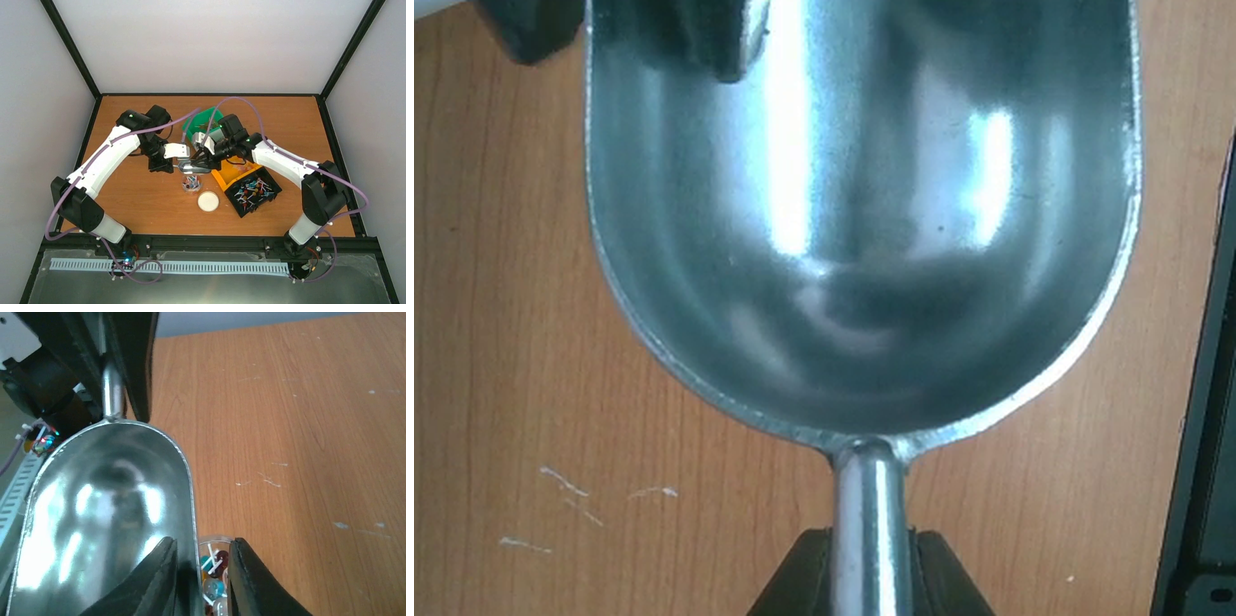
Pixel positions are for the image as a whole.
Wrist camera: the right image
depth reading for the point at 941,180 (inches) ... 4.3
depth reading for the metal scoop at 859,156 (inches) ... 4.4
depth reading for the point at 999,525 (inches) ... 11.6
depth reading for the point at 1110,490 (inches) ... 11.7
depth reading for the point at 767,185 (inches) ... 4.3
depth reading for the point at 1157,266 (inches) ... 11.3
